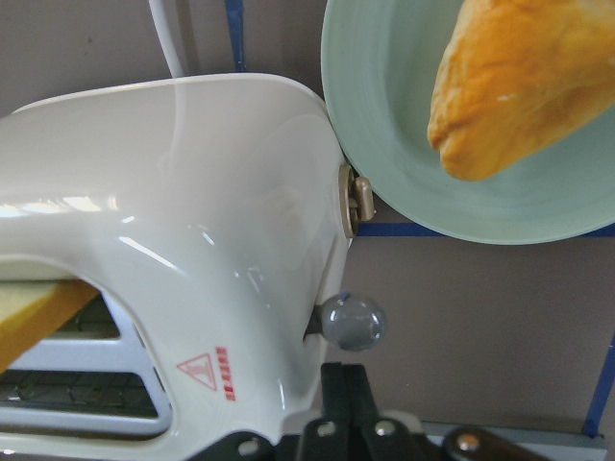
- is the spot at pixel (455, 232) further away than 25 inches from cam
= no
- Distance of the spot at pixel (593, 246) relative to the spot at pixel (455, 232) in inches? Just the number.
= 3.7
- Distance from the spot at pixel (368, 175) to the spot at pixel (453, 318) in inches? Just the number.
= 5.4
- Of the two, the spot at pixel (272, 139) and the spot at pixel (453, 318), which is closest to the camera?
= spot at pixel (272, 139)
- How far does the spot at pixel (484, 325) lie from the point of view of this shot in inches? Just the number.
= 12.5
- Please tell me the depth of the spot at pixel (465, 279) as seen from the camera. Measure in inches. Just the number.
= 11.8
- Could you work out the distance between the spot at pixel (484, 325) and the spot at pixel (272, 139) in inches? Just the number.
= 8.7
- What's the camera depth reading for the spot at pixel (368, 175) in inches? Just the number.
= 9.7
